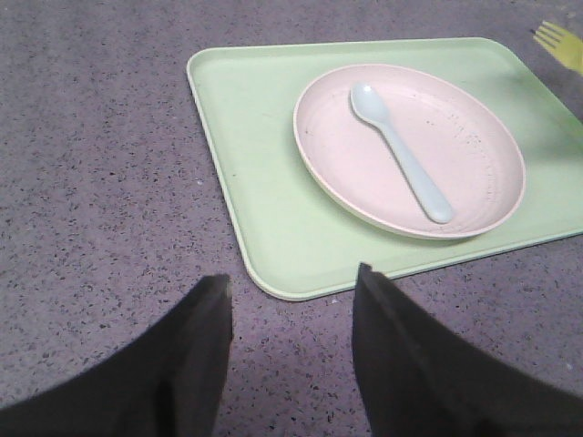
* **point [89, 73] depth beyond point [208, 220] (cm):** 7.4
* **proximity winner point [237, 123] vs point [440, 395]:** point [440, 395]
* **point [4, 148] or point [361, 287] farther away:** point [4, 148]
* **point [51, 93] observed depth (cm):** 37.3
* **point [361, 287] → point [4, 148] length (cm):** 32.0
